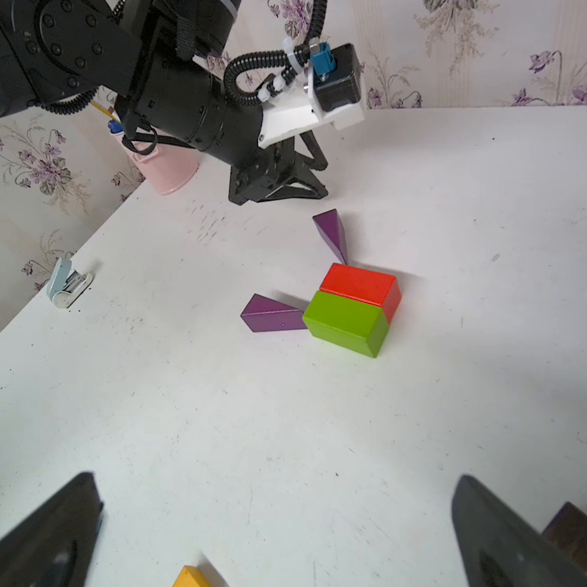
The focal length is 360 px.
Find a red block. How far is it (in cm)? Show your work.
Location: (366, 286)
Edges: (329, 270), (399, 302)
Size in the image = √((399 - 329)² + (302 - 270)²) = 77 px
Actual size ≈ 6.3 cm
Depth = focal length × actual size / size in the image = 360 × 6.3 / 77 = 29.5 cm
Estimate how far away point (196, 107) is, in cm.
28.4
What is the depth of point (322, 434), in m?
0.271
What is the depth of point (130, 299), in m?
0.487
